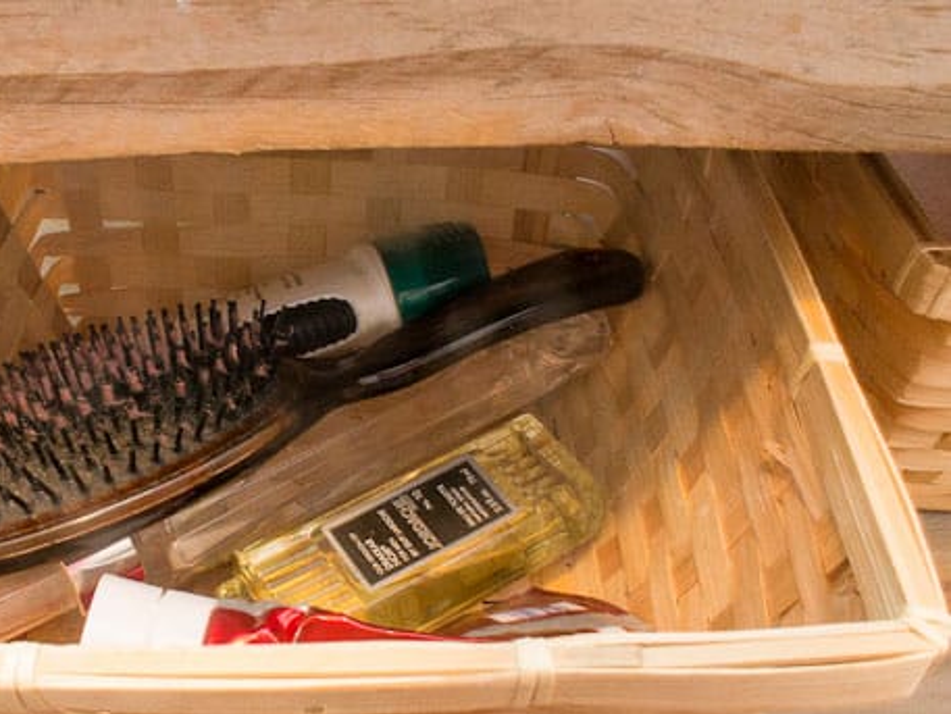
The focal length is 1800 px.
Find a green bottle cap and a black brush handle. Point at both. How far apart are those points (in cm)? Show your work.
Green bottle cap: pixel (433, 265), depth ≈ 53.3 cm
Black brush handle: pixel (477, 321), depth ≈ 52.1 cm
Difference across the image ≈ 2.1 cm
Depth difference = 53.3 − 52.1 = 1.2 cm
Distance = √(difference across the image² + depth difference²) = √(2.1² + 1.2²) = 2.4 cm
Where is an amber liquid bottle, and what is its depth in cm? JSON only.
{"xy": [433, 536], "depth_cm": 49.9}
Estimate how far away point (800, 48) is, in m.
0.392
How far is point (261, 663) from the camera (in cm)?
37.8
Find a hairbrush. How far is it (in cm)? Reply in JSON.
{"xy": [167, 413], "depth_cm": 49.3}
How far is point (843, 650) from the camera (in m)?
0.380
